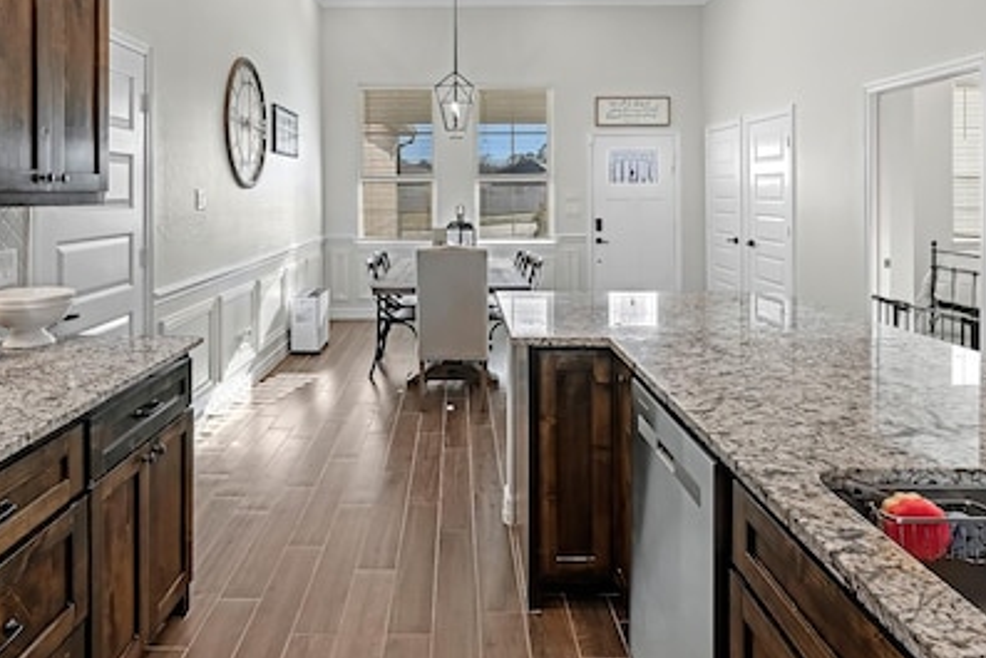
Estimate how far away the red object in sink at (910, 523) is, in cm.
121.3
